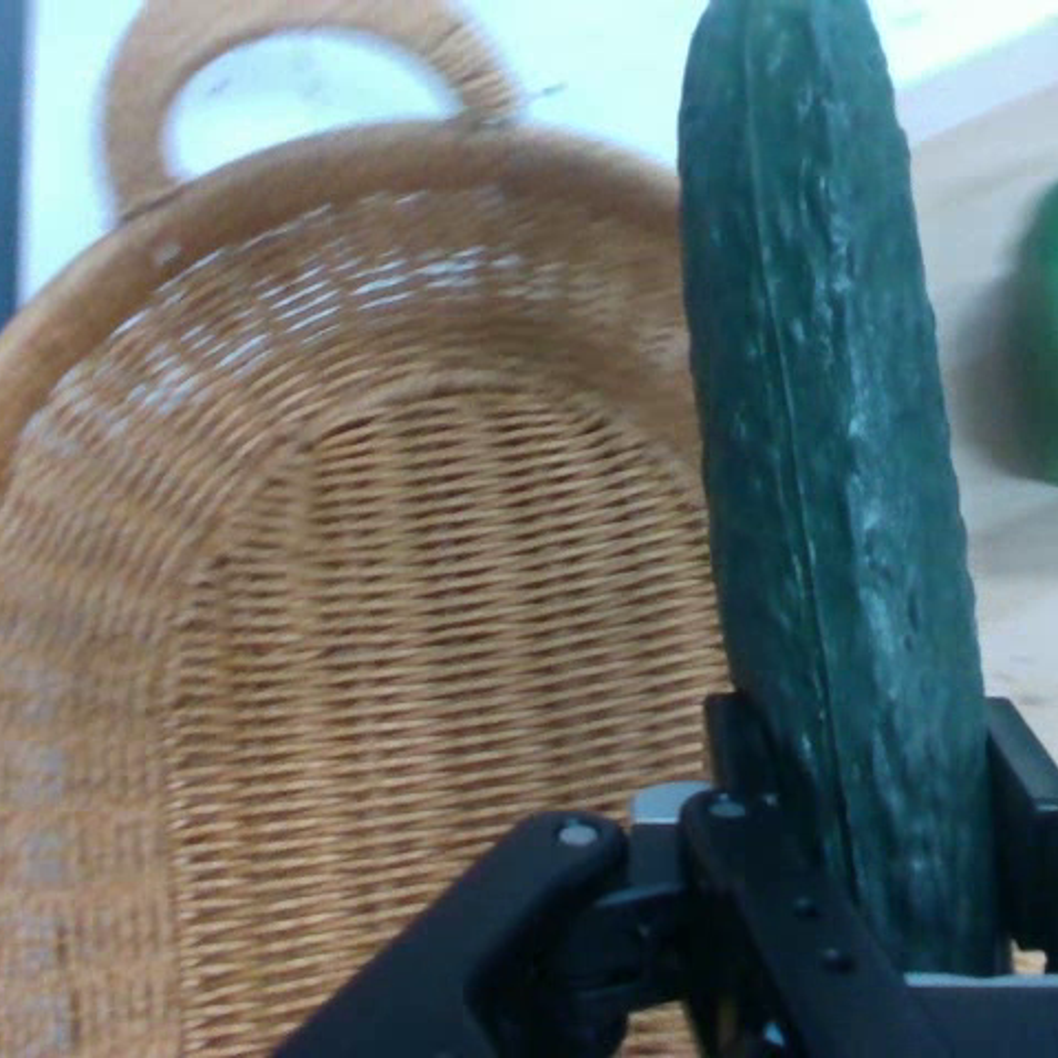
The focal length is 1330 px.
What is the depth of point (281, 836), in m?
0.37
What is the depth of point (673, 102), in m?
0.42
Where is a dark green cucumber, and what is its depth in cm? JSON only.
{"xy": [838, 530], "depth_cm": 15.3}
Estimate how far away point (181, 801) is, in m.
0.37
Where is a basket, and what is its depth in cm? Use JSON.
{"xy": [322, 585], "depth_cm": 38.7}
